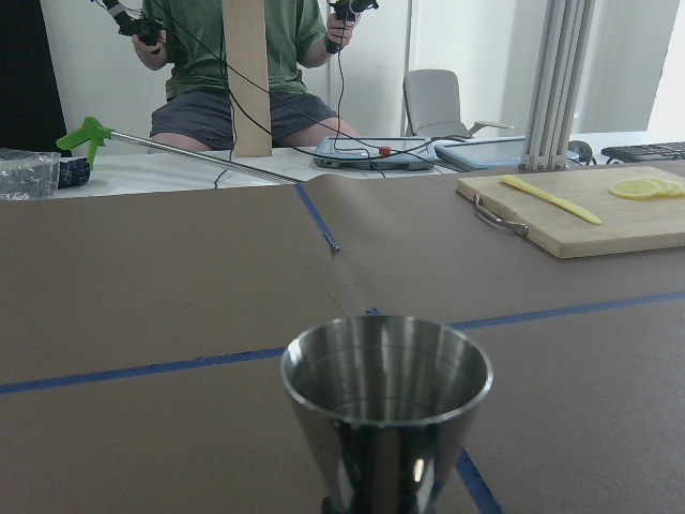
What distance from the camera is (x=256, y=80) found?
47.69 inches

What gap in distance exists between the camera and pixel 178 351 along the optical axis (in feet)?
1.162

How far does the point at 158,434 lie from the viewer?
28.2 cm

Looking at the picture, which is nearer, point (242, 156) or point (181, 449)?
point (181, 449)

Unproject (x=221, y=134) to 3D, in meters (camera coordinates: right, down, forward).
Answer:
(-0.367, -0.378, 1.500)

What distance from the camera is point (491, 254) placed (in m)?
0.508

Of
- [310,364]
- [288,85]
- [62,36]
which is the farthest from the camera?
[62,36]

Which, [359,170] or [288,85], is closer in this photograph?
[359,170]

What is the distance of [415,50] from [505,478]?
2667mm

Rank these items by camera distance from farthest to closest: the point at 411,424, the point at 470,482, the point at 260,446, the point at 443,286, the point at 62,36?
the point at 62,36 → the point at 443,286 → the point at 260,446 → the point at 470,482 → the point at 411,424

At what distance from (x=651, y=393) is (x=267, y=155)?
1.099 metres

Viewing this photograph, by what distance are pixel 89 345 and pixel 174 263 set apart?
0.136m

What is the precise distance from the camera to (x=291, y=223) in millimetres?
580

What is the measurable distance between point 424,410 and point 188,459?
0.142 metres

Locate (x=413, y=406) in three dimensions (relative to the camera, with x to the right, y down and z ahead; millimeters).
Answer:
(28, 58, 199)

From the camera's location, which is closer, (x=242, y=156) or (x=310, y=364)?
(x=310, y=364)

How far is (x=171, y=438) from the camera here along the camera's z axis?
0.919 feet

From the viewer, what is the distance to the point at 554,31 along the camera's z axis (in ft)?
2.279

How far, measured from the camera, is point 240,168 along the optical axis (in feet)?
3.343

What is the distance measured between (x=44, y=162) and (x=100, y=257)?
52.5 centimetres

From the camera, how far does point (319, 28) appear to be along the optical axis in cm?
164.3

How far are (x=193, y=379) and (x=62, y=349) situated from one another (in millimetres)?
107

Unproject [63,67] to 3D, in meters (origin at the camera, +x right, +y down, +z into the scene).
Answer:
(-1.238, -0.851, 2.198)
